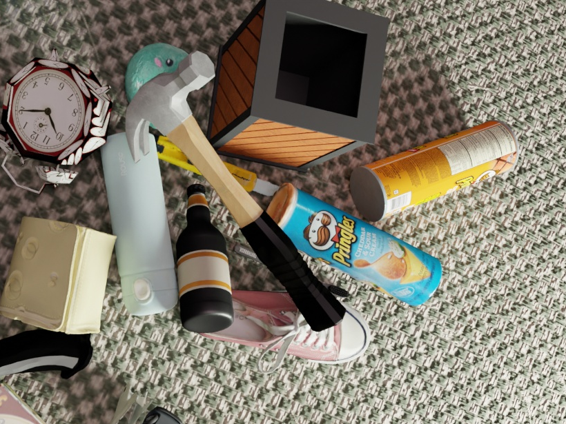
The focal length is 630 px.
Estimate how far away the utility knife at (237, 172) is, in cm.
79.3
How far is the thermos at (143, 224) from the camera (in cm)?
73.2
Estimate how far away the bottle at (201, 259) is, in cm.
73.7
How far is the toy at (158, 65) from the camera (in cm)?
77.2
